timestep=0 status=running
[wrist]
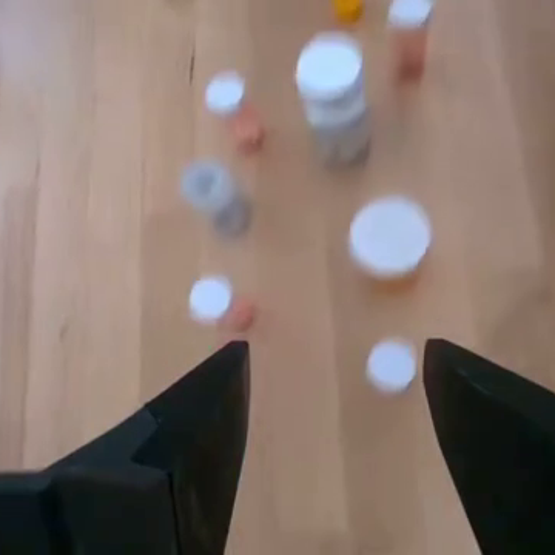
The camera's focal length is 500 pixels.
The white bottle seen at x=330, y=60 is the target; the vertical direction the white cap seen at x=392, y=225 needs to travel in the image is up.
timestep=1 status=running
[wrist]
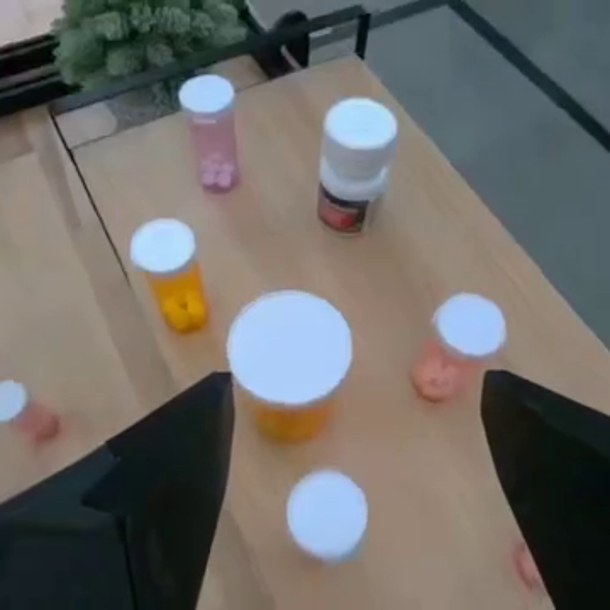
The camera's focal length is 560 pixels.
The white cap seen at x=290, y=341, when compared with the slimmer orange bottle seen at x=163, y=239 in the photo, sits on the right.
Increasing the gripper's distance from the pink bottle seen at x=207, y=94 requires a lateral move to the right.
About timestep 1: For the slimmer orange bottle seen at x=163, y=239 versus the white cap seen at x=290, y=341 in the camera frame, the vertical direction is up.
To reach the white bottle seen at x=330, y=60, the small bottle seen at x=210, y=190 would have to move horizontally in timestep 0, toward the right.
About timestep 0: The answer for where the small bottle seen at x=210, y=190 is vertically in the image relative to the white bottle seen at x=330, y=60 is down.
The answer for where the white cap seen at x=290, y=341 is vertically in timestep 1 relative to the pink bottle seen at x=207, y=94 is down.
